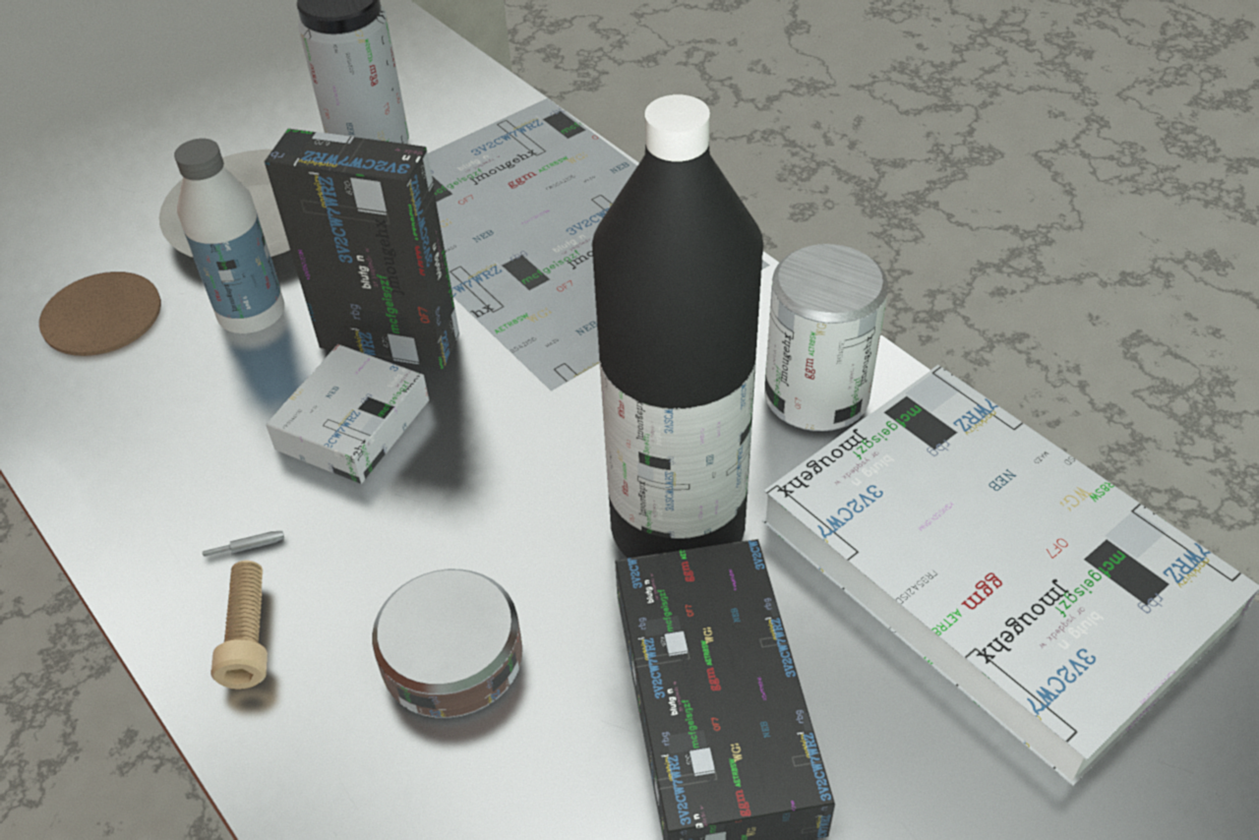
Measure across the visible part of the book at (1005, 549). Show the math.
Actual size ≈ 24.4 cm
Opposite edges: (856, 423), (1170, 689)
Size in the image = √((1170 − 856)² + (689 − 423)²) = 412 px
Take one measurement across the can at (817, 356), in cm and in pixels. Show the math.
Actual size ≈ 12.6 cm
Opposite edges: (806, 429), (836, 244)
Size in the image = √((836 − 806)² + (429 − 244)²) = 187 px
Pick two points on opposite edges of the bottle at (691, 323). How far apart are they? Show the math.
Actual size ≈ 8.5 cm
Opposite edges: (597, 330), (759, 319)
Size in the image = √((759 − 597)² + (330 − 319)²) = 162 px
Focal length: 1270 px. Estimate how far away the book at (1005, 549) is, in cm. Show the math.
Depth = focal length × actual size / size in the image = 1270 × 24.4 / 412 = 75.2 cm
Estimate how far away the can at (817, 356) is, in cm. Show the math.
Depth = focal length × actual size / size in the image = 1270 × 12.6 / 187 = 85.6 cm
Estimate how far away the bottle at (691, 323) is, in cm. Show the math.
Depth = focal length × actual size / size in the image = 1270 × 8.5 / 162 = 66.6 cm
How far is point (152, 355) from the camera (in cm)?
94.1
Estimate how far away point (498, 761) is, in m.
0.715
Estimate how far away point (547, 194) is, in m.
1.055
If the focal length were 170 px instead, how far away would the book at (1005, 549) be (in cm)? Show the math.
Depth = focal length × actual size / size in the image = 170 × 24.4 / 412 = 10.1 cm
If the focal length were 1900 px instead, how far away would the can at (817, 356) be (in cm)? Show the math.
Depth = focal length × actual size / size in the image = 1900 × 12.6 / 187 = 128.0 cm
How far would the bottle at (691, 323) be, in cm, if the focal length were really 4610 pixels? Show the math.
Depth = focal length × actual size / size in the image = 4610 × 8.5 / 162 = 241.9 cm
